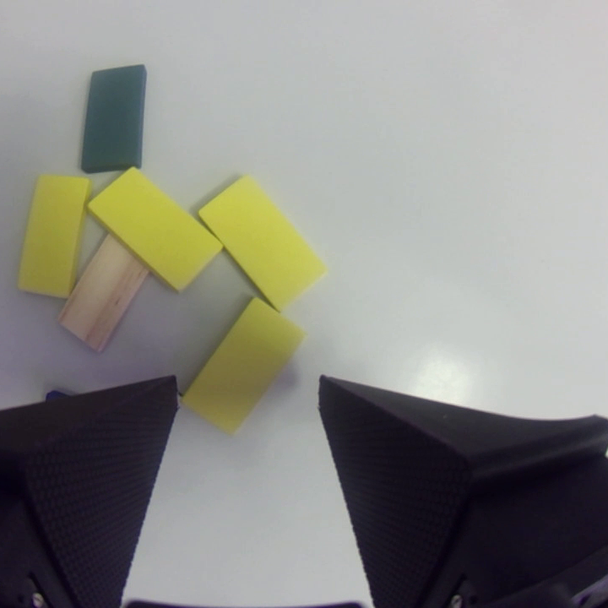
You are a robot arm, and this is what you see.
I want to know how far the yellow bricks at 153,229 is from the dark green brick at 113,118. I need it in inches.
Best guess: 1.8 inches.
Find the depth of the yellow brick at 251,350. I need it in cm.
12.1 centimeters, roughly.
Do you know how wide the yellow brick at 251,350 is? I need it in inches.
Close to 0.8 inches.
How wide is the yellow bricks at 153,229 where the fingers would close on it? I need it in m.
roughly 0.021 meters
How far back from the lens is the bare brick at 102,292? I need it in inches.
Somewhere near 4.7 inches.
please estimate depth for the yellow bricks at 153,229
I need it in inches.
The camera is 4.6 inches from the yellow bricks at 153,229.
